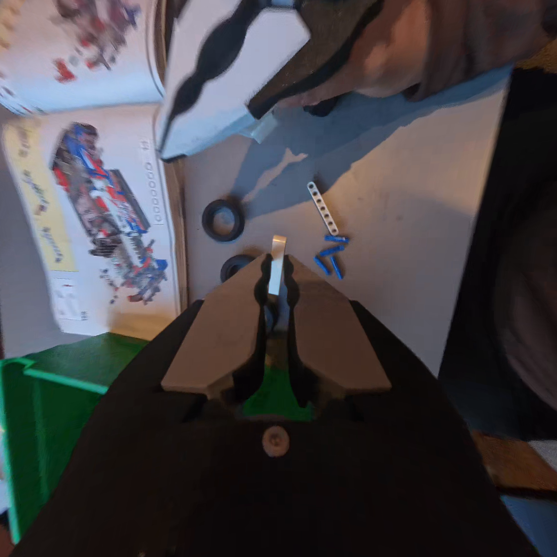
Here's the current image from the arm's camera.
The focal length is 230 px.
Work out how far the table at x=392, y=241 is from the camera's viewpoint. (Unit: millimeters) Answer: The camera is 224 mm from the table at x=392, y=241.
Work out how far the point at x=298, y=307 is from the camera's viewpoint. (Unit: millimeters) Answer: The camera is 93 mm from the point at x=298, y=307.
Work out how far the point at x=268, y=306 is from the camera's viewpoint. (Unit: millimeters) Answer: The camera is 238 mm from the point at x=268, y=306.
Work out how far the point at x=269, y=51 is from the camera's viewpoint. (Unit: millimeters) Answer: The camera is 112 mm from the point at x=269, y=51.
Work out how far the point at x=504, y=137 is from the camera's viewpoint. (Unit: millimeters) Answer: The camera is 261 mm from the point at x=504, y=137.
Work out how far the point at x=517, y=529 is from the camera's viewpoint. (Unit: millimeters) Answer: The camera is 42 mm from the point at x=517, y=529.
